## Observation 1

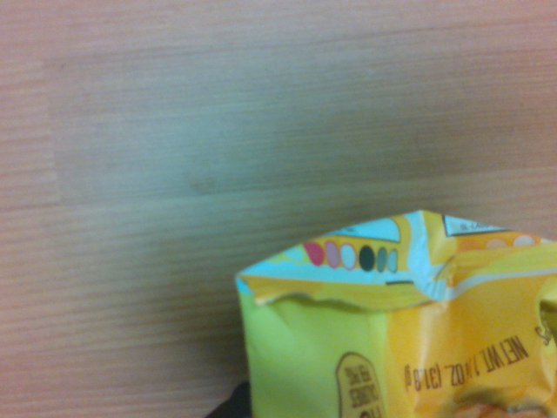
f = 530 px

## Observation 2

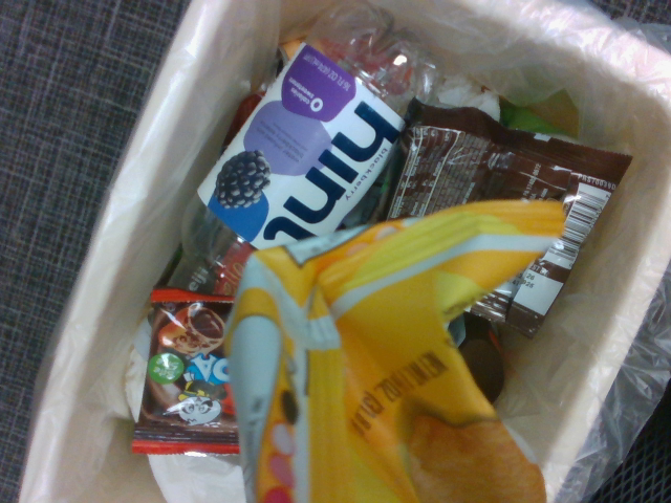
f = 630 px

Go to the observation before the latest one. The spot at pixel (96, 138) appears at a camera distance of 12.9 centimetres.
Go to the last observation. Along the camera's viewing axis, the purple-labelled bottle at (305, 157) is 24.4 centimetres out.
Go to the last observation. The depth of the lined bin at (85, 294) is 22.0 centimetres.
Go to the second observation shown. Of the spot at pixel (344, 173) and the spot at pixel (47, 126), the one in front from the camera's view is the spot at pixel (344, 173).
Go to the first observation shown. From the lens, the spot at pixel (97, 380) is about 13.6 centimetres away.
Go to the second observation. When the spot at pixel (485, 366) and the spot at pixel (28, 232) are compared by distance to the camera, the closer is the spot at pixel (485, 366).
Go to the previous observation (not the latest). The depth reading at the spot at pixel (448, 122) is 13.3 centimetres.
